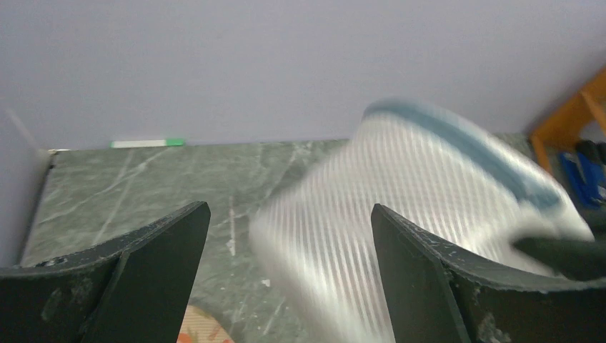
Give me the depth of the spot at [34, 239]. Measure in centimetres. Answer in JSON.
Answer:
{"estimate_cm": 43.5}
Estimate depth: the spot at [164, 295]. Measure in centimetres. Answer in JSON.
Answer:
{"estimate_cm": 10.4}
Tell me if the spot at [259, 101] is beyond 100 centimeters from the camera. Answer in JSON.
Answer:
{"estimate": false}
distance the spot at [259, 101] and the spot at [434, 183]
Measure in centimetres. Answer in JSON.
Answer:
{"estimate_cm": 42.6}
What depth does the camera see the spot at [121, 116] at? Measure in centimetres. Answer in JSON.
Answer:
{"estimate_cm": 50.7}
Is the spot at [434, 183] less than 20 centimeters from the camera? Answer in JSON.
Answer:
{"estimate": true}
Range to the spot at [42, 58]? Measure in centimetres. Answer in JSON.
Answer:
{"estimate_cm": 41.0}
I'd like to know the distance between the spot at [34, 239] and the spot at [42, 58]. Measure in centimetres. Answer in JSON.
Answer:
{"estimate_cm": 25.2}
